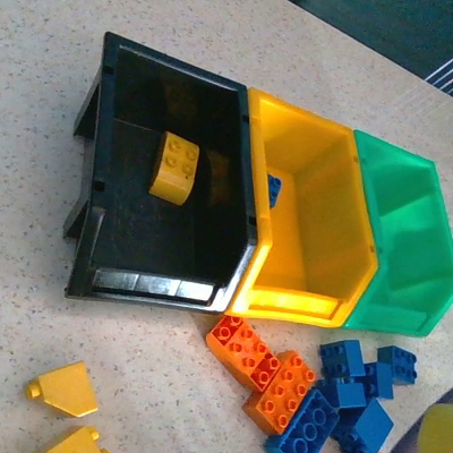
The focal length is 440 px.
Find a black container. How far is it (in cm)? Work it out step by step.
Pixel: (147, 249)
Edge pixels: (153, 302), (178, 60)
Apparent size = sqrt((178 - 153)**2 + (302 - 60)**2) = 243 px
Physical size ~ 18.3 cm
Depth = focal length * physical size / apparent size = 440 * 18.3 / 243 = 33.1 cm
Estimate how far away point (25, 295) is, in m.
0.302
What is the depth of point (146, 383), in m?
0.323
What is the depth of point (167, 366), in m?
0.335
